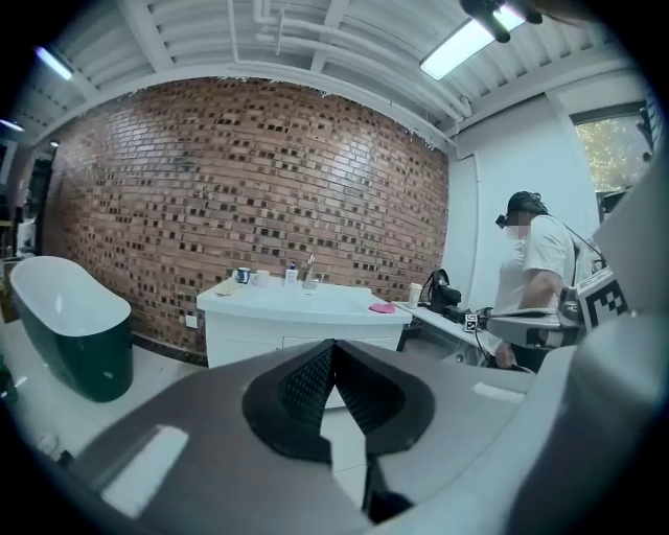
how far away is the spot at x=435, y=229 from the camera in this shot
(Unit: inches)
Roughly 58.1 in.
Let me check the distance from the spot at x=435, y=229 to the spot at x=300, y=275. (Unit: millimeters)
Best guess: 1422 mm.
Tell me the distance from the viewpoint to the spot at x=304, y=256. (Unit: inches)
43.2 in.
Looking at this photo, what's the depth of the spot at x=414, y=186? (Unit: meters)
It's about 1.338 m away.
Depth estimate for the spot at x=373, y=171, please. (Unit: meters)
The camera is 1.189 m from the spot at x=373, y=171.
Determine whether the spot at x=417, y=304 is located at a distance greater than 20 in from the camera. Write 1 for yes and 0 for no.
1
